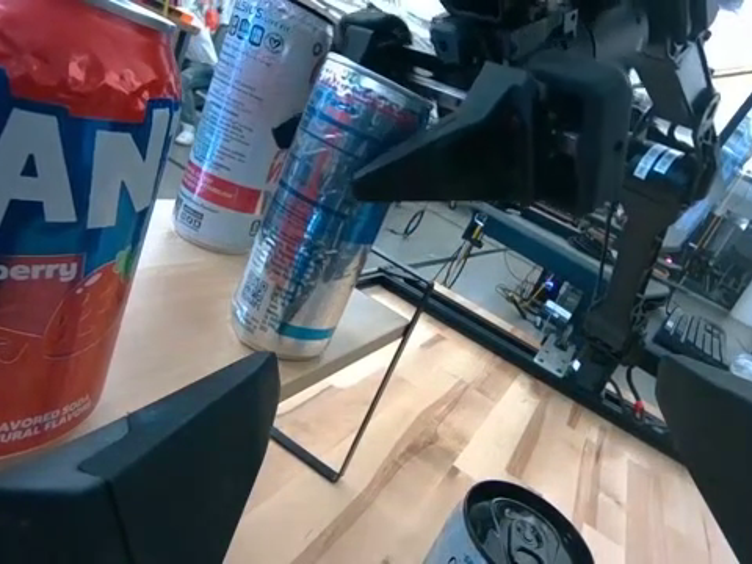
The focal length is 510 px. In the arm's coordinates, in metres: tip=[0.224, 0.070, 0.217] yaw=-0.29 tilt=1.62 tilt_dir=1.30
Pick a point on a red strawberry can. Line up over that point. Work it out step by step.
Red strawberry can: pixel (49, 77)
Going straight down, the gripper lands: below the picture
Error right in the picture ≈ -0.104 m
Error up in the picture ≈ 0.010 m
Picture right, in the arm's axes = (cos(yaw), sin(yaw)) = (cos(-0.29), sin(-0.29)) = (0.958, -0.286)
Picture up, in the arm's axes = (-sin(yaw), cos(yaw)) = (0.286, 0.958)
Move = error right × picture right + error up × picture up = -0.104 × (0.958, -0.286) + 0.010 × (0.286, 0.958) = (-0.097, 0.039) m
New position = tip + move = (0.224, 0.070) + (-0.097, 0.039) = (0.127, 0.109) m
Length of the move = √((-0.097)² + 0.039²) = 0.105 m
Lined up before the move (within 0.02 m)? 0.105 ≥ 0.02, so no
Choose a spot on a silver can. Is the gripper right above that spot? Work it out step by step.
Silver can: pixel (365, 115)
Going straight down, the gripper lands: below the picture
Error right in the picture ≈ -0.054 m
Error up in the picture ≈ 0.103 m
Picture right, in the arm's axes = (cos(yaw), sin(yaw)) = (cos(-0.29), sin(-0.29)) = (0.958, -0.286)
Picture up, in the arm's axes = (-sin(yaw), cos(yaw)) = (0.286, 0.958)
Move = error right × picture right + error up × picture up = -0.054 × (0.958, -0.286) + 0.103 × (0.286, 0.958) = (-0.022, 0.114) m
New position = tip + move = (0.224, 0.070) + (-0.022, 0.114) = (0.202, 0.184) m
Length of the move = √((-0.022)² + 0.114²) = 0.116 m
Lined up (within 0.02 m)? 0.116 ≥ 0.02, so no
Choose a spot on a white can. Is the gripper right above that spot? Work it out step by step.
White can: pixel (274, 47)
Going straight down, the gripper lands: below the picture
Error right in the picture ≈ -0.126 m
Error up in the picture ≈ 0.208 m
Picture right, in the arm's axes = (cos(yaw), sin(yaw)) = (cos(-0.29), sin(-0.29)) = (0.958, -0.286)
Picture up, in the arm's axes = (-sin(yaw), cos(yaw)) = (0.286, 0.958)
Move = error right × picture right + error up × picture up = -0.126 × (0.958, -0.286) + 0.208 × (0.286, 0.958) = (-0.061, 0.235) m
New position = tip + move = (0.224, 0.070) + (-0.061, 0.235) = (0.163, 0.305) m
Length of the move = √((-0.061)² + 0.235²) = 0.243 m
Lined up (within 0.02 m)? 0.243 ≥ 0.02, so no
